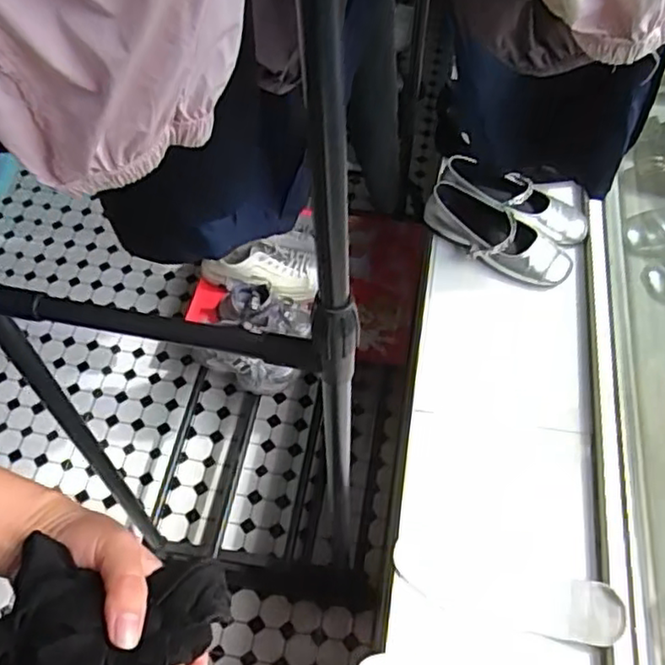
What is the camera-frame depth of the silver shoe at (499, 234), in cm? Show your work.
Opposite edges: (428, 198), (565, 279)
Real size across the line of sight: about 23.4 cm
Apparent size = sqrt((565 - 428)^2 + (279 - 198)^2) = 159 px
Focal length: about 660 px
Distance = focal length * real size / apparent size = 660 * 23.4 / 159 = 97.1 cm
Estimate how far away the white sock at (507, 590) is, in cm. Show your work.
Opposite edges: (392, 561), (625, 624)
Real size across the line of sight: about 26.4 cm
Apparent size = sqrt((625 - 392)^2 + (624 - 561)^2) = 241 px
Distance = focal length * real size / apparent size = 660 * 26.4 / 241 = 72.3 cm
